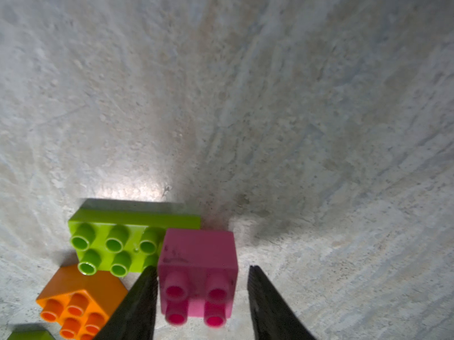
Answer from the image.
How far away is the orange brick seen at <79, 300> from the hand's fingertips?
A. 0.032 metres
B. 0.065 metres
B. 0.065 metres
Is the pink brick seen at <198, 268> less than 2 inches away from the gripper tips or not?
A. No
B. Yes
B. Yes
